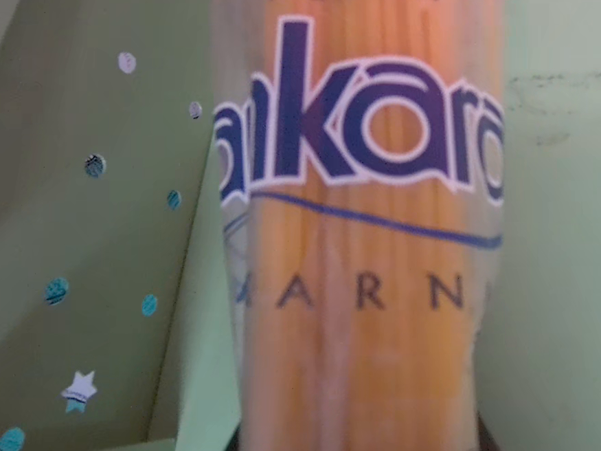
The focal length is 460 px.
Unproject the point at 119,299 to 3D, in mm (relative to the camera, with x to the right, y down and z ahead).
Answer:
(-48, 17, 139)

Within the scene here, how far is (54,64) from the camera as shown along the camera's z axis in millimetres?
119

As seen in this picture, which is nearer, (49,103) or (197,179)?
(49,103)

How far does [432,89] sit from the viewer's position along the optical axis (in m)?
0.07

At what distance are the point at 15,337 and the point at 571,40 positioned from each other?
150 mm

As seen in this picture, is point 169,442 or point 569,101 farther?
point 169,442

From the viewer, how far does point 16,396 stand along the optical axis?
4.66 inches

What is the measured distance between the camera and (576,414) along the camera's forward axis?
0.10 m

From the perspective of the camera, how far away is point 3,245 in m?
0.11

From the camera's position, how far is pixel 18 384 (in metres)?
0.12

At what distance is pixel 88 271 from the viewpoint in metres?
0.13

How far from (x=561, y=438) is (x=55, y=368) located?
0.375 feet

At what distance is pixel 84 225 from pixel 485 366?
10.4cm

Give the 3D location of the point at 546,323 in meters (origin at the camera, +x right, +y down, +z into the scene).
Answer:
(0.055, 0.020, 0.101)

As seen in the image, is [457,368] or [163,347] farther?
[163,347]

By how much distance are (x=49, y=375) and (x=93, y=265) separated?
25 millimetres

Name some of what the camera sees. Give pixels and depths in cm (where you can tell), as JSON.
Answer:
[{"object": "peg-holed side panel", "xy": [55, 139], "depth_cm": 12.2}, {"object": "ankara spaghetti bag", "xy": [356, 139]}]

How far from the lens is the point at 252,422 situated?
0.222 ft
